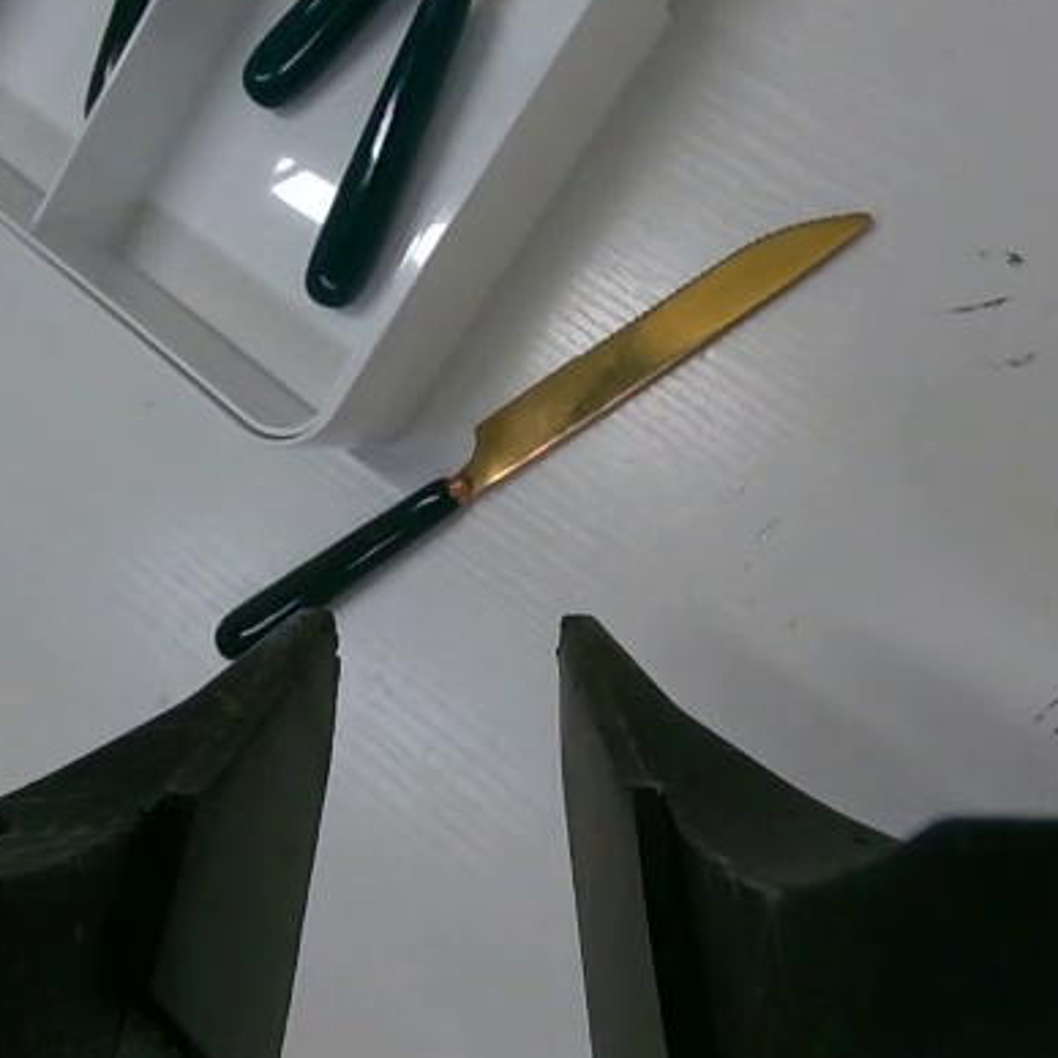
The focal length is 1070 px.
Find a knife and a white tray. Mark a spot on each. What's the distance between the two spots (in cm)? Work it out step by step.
Knife: pixel (723, 295), depth: about 24.7 cm
White tray: pixel (178, 200), depth: about 29.6 cm
Difference in the image plane: about 14.5 cm
Depth difference = 29.6 - 24.7 = 4.9 cm
Straight-line distance = sqrt(difference in the image plane^2 + depth difference^2) = sqrt(14.5^2 + 4.9^2) = 15.3 cm
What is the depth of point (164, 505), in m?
0.31
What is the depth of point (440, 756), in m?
0.28
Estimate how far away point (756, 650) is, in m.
0.25
